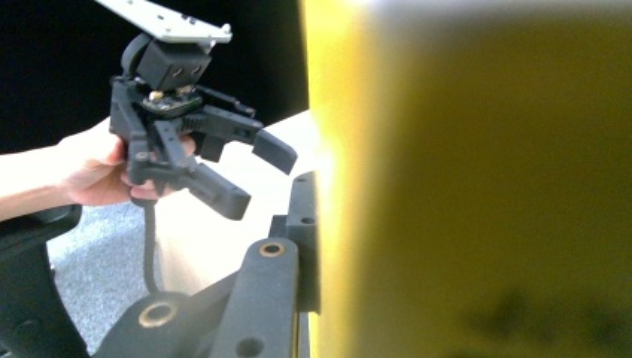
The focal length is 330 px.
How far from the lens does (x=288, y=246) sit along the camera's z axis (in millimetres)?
75

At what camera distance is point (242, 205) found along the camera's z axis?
19.6 cm

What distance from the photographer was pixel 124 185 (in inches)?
11.46

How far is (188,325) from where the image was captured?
0.058m

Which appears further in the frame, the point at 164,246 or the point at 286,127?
the point at 286,127

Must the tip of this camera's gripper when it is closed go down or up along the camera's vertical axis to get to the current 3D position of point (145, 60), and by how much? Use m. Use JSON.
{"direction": "up", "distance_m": 0.083}

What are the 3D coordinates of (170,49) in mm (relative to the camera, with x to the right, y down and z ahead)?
(-96, -85, 213)

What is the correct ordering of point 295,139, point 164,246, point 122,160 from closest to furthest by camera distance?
point 122,160, point 164,246, point 295,139

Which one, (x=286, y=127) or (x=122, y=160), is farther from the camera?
(x=286, y=127)

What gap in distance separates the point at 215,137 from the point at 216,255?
0.141 metres

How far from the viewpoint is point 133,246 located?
1411 millimetres

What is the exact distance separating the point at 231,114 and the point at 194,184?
3.51 inches

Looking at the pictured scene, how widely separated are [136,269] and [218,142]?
4.193 ft

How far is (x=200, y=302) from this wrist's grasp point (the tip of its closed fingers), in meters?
0.061

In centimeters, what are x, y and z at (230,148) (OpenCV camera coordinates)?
(-13.7, -4.8, 52.2)

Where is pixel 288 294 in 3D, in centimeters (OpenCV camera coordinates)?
(-0.5, 2.2, 6.2)

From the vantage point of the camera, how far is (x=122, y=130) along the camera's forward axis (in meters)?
0.215

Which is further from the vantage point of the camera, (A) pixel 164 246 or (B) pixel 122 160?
(A) pixel 164 246

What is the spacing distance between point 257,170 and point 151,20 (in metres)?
0.270

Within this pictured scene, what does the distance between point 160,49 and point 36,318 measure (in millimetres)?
394

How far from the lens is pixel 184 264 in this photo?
0.345 meters

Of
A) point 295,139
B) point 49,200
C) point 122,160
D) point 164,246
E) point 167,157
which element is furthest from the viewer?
point 295,139

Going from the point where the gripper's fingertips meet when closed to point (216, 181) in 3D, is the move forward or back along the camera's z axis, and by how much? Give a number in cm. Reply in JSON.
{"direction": "forward", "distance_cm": 8.2}

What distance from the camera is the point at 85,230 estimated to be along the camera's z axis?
5.065 ft

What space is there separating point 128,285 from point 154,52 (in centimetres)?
130.6

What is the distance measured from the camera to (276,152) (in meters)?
0.266

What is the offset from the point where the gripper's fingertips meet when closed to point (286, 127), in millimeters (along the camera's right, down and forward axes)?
(-57, -92, 431)
